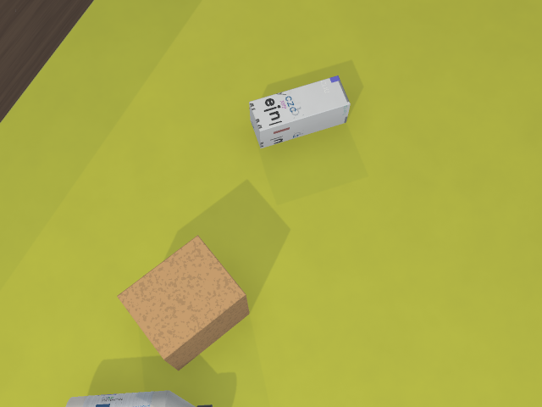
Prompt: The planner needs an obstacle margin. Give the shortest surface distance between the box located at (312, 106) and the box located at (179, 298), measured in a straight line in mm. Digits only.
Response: 138

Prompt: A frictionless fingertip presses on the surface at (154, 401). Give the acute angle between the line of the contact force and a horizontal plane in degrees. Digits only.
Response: 48

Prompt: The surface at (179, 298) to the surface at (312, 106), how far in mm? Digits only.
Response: 249

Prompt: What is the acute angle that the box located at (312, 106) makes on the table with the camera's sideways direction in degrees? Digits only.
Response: 18

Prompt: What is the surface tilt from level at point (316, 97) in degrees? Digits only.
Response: 0

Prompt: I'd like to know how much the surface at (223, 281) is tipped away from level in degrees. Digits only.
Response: 0

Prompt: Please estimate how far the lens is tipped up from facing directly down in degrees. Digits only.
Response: 20

